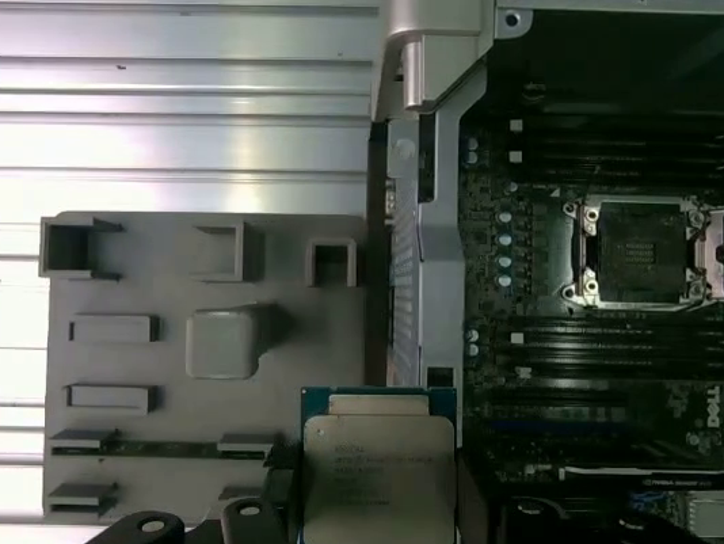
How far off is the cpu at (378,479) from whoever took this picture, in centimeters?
Looking through the camera, the cpu at (378,479) is about 14.7 centimeters away.
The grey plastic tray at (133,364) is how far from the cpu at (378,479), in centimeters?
The actual distance between the cpu at (378,479) and the grey plastic tray at (133,364) is close to 26.5 centimeters.
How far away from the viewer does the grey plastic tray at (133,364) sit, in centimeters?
The grey plastic tray at (133,364) has a depth from the camera of 35.8 centimeters.
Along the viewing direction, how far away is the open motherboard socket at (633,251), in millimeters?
Seen from the camera, the open motherboard socket at (633,251) lies at a depth of 356 millimeters.
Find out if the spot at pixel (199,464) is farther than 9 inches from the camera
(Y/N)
Y.
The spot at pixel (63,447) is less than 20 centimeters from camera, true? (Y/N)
N.
